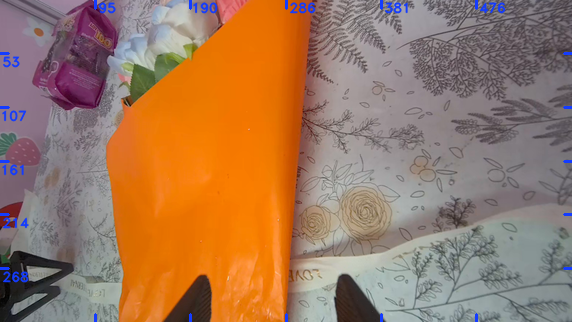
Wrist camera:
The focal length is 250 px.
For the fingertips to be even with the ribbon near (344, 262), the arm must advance 74 mm.
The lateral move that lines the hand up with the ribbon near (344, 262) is 58 mm right.
